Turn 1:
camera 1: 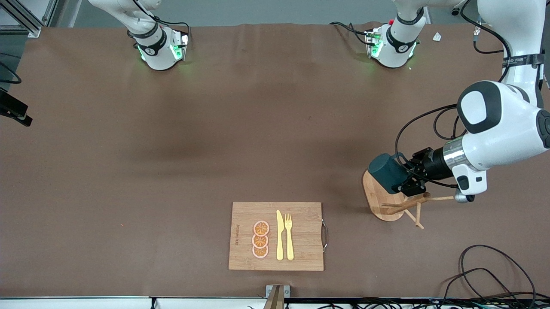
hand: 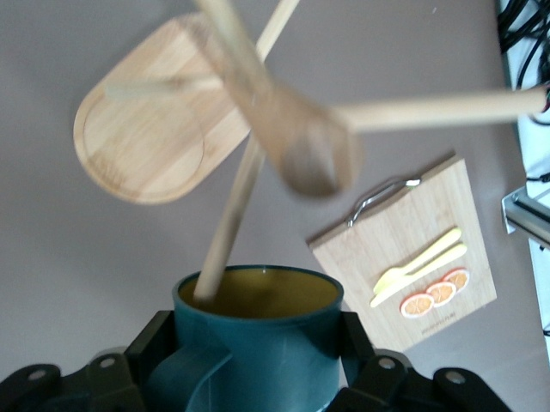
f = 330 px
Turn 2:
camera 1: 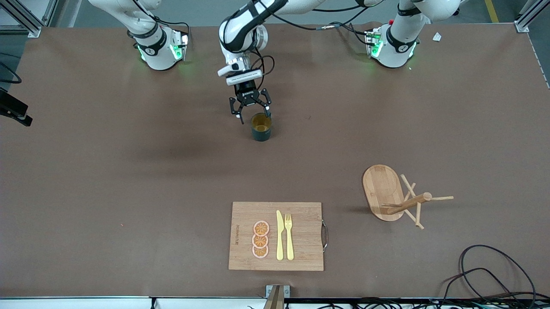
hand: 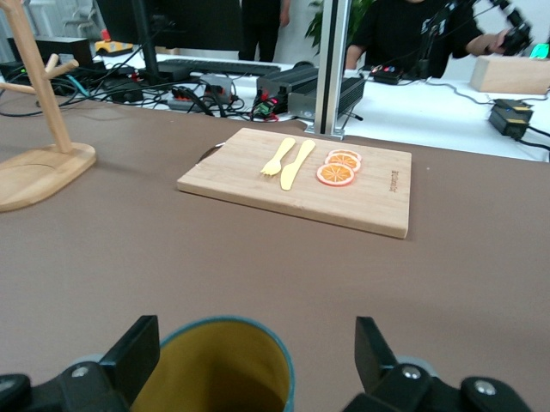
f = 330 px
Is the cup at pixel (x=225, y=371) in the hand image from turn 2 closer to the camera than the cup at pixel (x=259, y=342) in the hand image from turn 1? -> Nope.
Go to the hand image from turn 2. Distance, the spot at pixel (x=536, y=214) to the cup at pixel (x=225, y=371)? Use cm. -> 48.8
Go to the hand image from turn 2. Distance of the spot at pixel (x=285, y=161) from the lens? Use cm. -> 54.4
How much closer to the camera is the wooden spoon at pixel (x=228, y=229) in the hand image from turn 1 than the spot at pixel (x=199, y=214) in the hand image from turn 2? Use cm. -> 30.1
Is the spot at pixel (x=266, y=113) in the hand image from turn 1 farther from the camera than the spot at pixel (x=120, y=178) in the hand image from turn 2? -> Nope.
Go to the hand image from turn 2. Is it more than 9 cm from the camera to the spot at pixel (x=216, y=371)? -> Yep.
